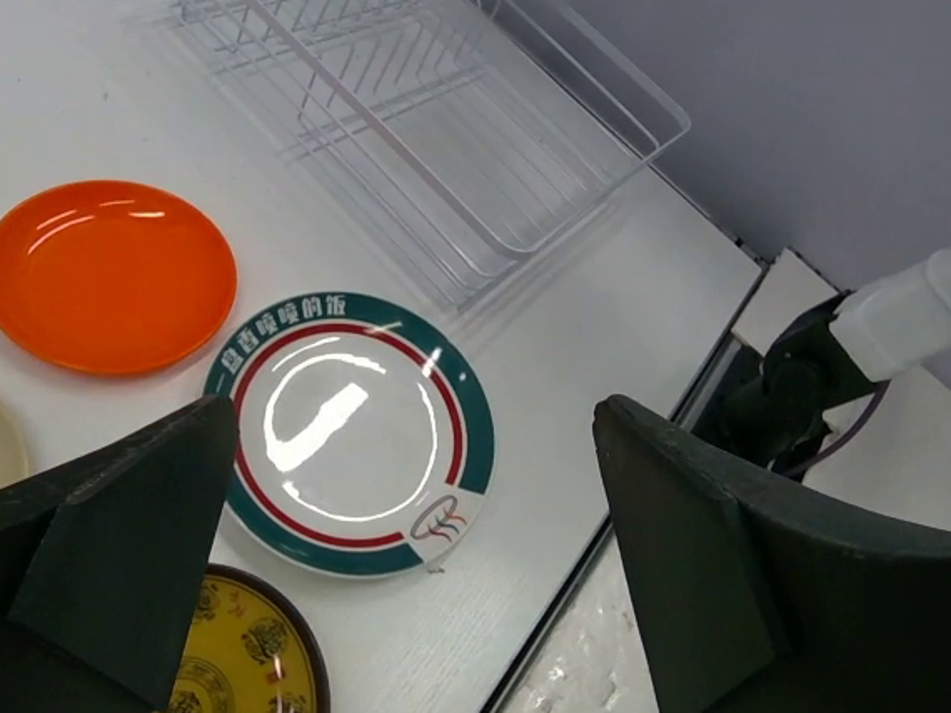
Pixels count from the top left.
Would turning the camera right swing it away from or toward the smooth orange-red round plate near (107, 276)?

away from

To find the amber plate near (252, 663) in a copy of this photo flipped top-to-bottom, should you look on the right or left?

left

